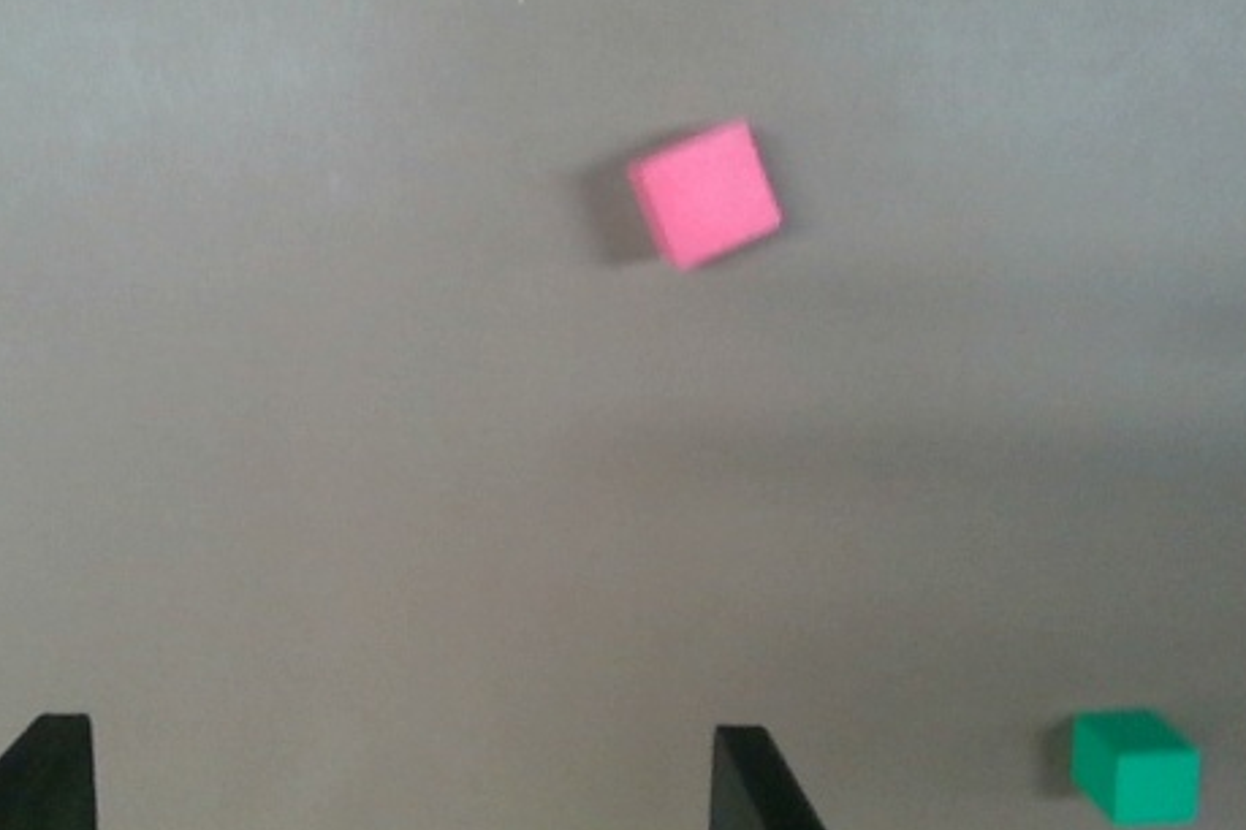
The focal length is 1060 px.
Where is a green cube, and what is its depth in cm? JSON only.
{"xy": [1133, 766], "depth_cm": 63.1}
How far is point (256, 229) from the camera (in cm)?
62.2
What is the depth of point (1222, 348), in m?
0.625
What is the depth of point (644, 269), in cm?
62.2
